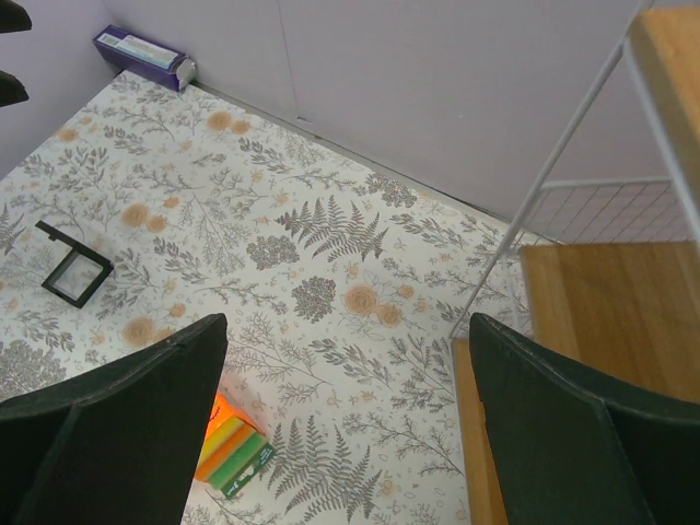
Answer this for the image: the point at (533, 439) closer to the camera than the point at (641, 465)? Answer yes or no. -> No.
The point at (631, 502) and the point at (616, 154): which one is nearer to the camera? -> The point at (631, 502).
Depth ordering question: the point at (456, 486) in front of the point at (365, 302) relative to the camera? Answer yes or no. -> Yes.
Kindly provide the distance between the point at (616, 154) and the point at (641, 465). Roughly is fine. -> About 41 centimeters.
Checking: how far is the point at (533, 439) from the point at (456, 486)? Roughly is fine. -> About 40 centimeters.
